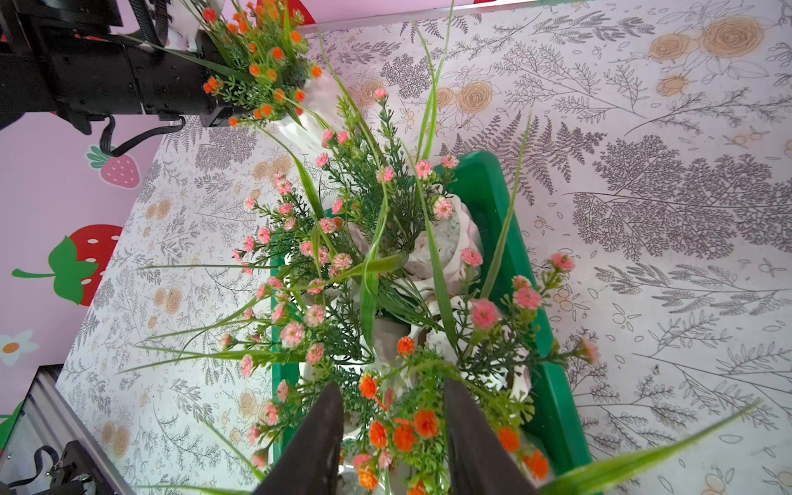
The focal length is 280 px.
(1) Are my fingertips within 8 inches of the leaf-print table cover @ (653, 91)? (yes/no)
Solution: no
